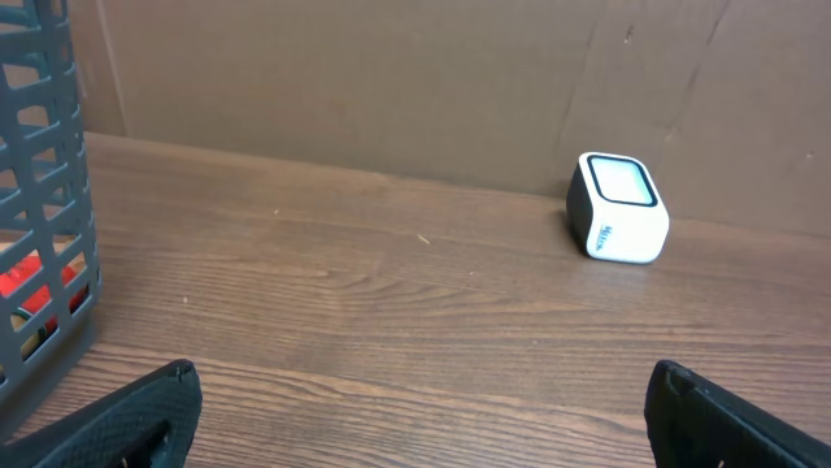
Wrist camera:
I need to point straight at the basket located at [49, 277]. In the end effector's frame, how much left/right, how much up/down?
7.6 in left / 1.7 in down.
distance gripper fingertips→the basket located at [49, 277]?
~9.0 in.
